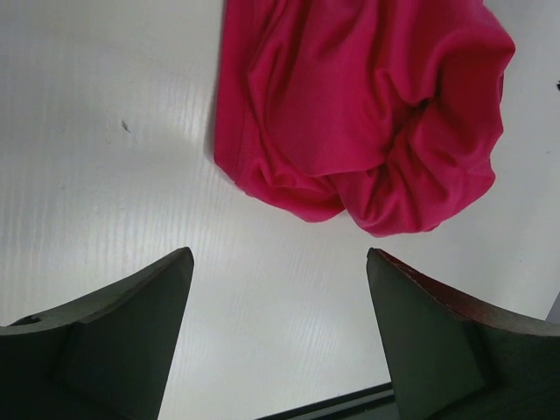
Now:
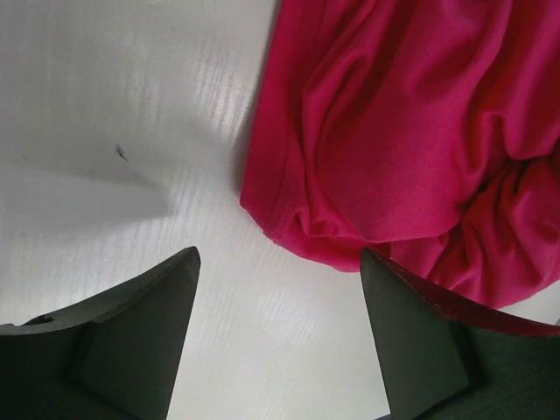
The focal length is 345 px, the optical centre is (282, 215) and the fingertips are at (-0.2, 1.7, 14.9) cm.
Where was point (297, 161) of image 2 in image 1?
[252, 125]
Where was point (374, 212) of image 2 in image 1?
[309, 151]
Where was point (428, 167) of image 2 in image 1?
[338, 112]
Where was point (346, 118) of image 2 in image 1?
[280, 88]
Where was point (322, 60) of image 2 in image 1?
[257, 50]
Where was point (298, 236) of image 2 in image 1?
[262, 186]
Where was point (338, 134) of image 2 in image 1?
[276, 100]
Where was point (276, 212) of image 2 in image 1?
[240, 163]
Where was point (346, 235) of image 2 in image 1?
[302, 186]
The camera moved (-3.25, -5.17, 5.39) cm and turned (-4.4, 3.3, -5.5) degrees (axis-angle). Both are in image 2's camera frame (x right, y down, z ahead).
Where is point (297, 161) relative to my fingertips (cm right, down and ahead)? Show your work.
In image 1: (252, 125)
Lens distortion: small
Corrected for the turn = (252, 125) rotated by (4.4, -3.3, 5.5) degrees = (241, 92)
Shift in y = 92 - 161 = -69 px
Pixels from centre = 92 - 215 = -123 px
Depth = (focal length × move down - pixels from centre × move ahead) / shift = (345 × (-5.17) - (-123) × 5.39) / (-69) = (-1783.65 - (-662.97)) / (-69) = -1120.68 / (-69) = 16.2 cm
Right of the camera = (x - centre x) × depth / focal length = (297 - 282) × 16.2 / 345 = 0.7 cm
Down from the camera = (y - centre y) × depth / focal length = (161 - 215) × 16.2 / 345 = -2.5 cm
Offset = (right, down, depth) - fingertips = (0.7, -2.5, 16.2) - (-0.2, 1.7, 14.9) = (0.9, -4.2, 1.3) cm
Would the fingertips close on that exact spot? no
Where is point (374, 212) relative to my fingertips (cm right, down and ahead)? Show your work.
In image 1: (309, 151)
Lens distortion: small
Corrected for the turn = (309, 151) rotated by (4.4, -3.3, 5.5) degrees = (297, 125)
Shift in y = 125 - 212 = -87 px
Pixels from centre = 125 - 215 = -90 px
Depth = (focal length × move down - pixels from centre × move ahead) / shift = (345 × (-5.17) - (-90) × 5.39) / (-87) = (-1783.65 - (-485.1)) / (-87) = -1298.55 / (-87) = 14.9 cm
Right of the camera = (x - centre x) × depth / focal length = (374 - 282) × 14.9 / 345 = 4.0 cm
Down from the camera = (y - centre y) × depth / focal length = (212 - 215) × 14.9 / 345 = -0.1 cm
Offset = (right, down, depth) - fingertips = (4.0, -0.1, 14.9) - (-0.2, 1.7, 14.9) = (4.2, -1.8, 0.0) cm
Would the fingertips close on that exact spot? maybe
